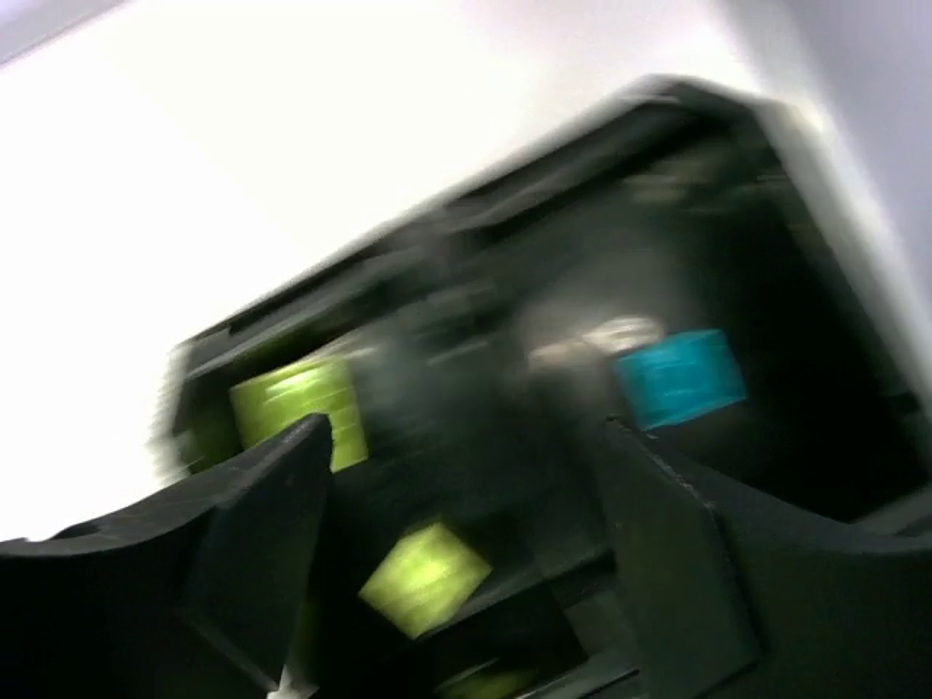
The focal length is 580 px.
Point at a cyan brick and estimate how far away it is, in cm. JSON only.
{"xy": [677, 376], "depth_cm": 25.4}
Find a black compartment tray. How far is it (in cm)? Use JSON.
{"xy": [699, 109], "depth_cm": 21.3}
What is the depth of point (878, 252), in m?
0.273
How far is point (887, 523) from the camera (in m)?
0.183
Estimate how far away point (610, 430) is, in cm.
13.3
